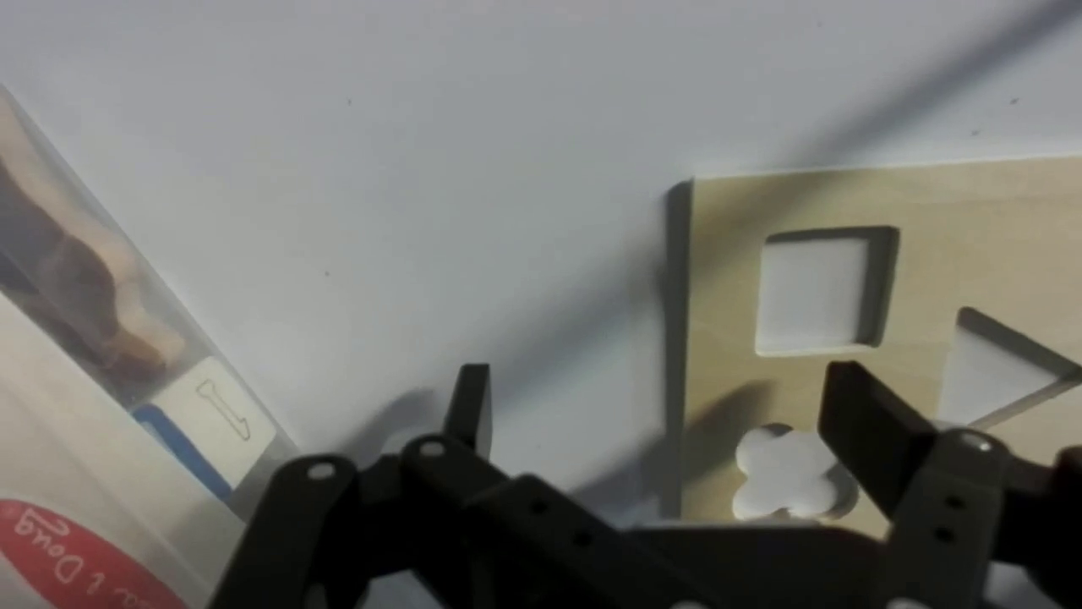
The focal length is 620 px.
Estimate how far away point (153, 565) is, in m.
0.123
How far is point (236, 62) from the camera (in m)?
0.146
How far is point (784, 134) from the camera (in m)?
0.152
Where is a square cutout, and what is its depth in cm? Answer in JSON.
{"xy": [828, 265], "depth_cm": 16.5}
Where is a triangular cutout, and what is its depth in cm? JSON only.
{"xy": [1004, 373], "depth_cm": 17.7}
